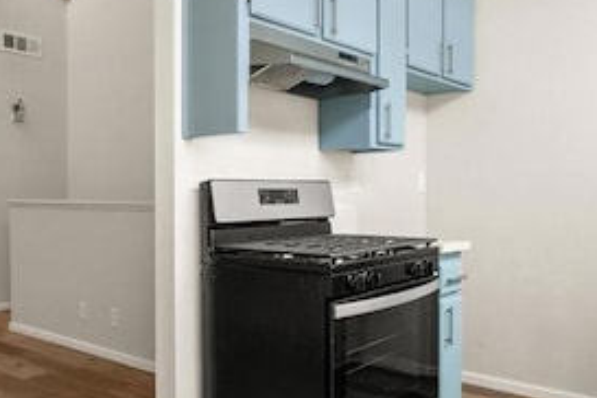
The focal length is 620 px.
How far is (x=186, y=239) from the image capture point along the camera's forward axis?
7.85 feet

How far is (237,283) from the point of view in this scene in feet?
7.58

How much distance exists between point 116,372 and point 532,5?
3.40m

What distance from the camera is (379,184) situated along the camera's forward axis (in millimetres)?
3538

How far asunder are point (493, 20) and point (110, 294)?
3119 millimetres

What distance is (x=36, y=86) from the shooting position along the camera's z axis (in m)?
6.59

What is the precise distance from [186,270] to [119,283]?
2.13m

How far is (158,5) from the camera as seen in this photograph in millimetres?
2435

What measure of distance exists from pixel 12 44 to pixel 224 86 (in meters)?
5.08

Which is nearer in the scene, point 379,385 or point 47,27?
point 379,385

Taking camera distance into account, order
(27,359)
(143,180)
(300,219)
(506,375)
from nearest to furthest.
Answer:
1. (300,219)
2. (506,375)
3. (27,359)
4. (143,180)

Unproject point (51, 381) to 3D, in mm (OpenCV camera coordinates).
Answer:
(-1522, 1132, 3862)

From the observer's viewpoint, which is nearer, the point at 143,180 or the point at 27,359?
the point at 27,359

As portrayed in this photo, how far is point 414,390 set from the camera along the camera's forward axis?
2.50 meters

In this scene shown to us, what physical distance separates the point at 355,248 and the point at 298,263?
0.28m

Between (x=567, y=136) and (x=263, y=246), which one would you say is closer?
(x=263, y=246)

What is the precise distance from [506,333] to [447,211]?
2.61 ft

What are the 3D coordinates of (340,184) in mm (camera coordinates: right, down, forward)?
(227, -74, 3280)

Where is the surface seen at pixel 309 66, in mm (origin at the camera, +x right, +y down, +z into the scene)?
(47, -520, 2437)

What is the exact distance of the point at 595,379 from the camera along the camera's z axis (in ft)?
10.4

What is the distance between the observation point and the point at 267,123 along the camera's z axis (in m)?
2.83

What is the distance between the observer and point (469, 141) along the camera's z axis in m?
3.64

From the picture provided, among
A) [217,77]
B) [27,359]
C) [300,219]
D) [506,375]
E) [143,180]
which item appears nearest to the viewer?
[217,77]
